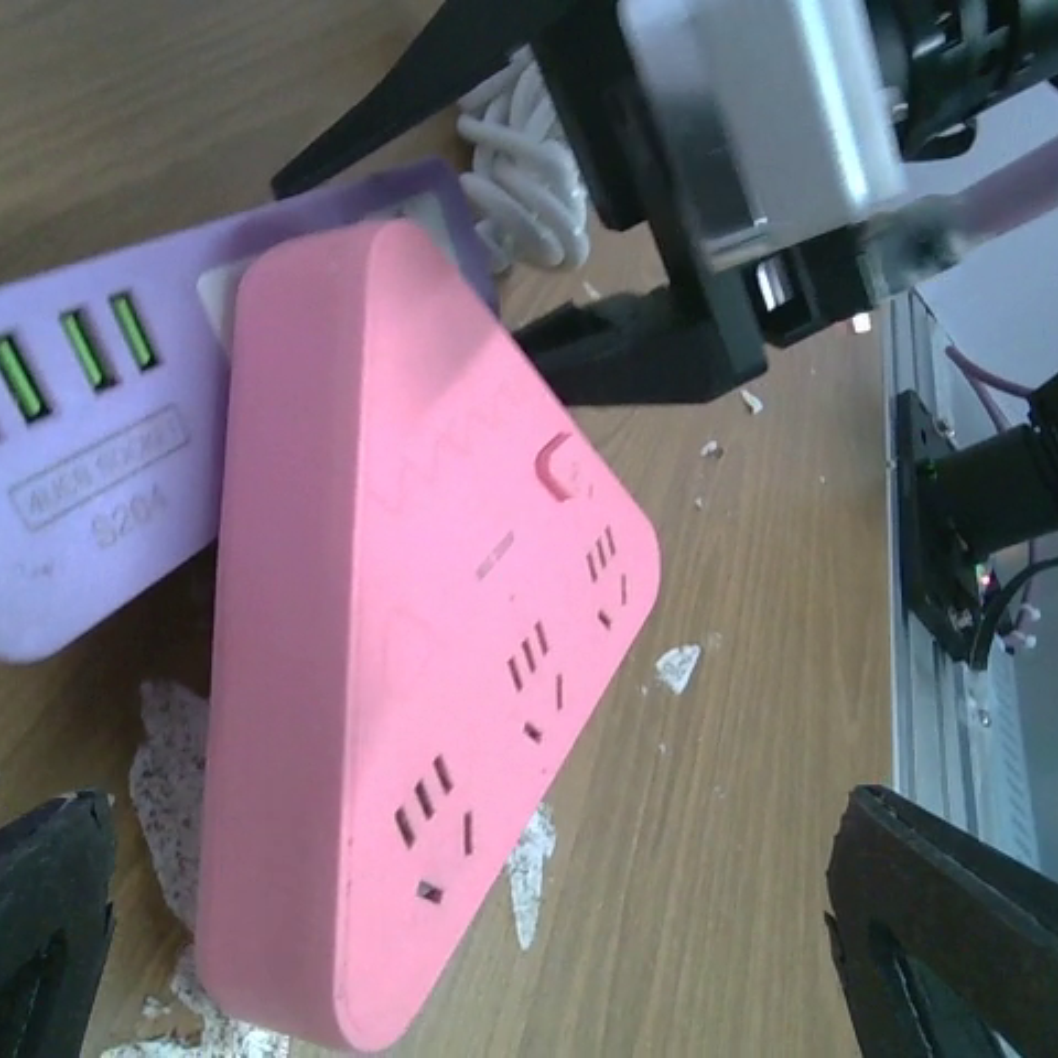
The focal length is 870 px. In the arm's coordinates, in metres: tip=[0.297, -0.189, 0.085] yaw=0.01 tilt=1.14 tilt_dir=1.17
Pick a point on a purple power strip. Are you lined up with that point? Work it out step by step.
Purple power strip: pixel (5, 486)
Going straight down, the gripper lands at: (259, 899)
Error right in the picture ≈ -0.050 m
Error up in the picture ≈ 0.046 m
Picture right, in the arm's axes = (cos(yaw), sin(yaw)) = (cos(0.01), sin(0.01)) = (1.000, 0.010)
Picture up, in the arm's axes = (-sin(yaw), cos(yaw)) = (-0.010, 1.000)
Move = error right × picture right + error up × picture up = -0.050 × (1.000, 0.010) + 0.046 × (-0.010, 1.000) = (-0.050, 0.045) m
Goal = tip + move = (0.297, -0.189) + (-0.050, 0.045) = (0.247, -0.144) m
Distance to move = √((-0.050)² + 0.045²) = 0.067 m
Lined up (within 0.02 m)? 0.067 ≥ 0.02, so no
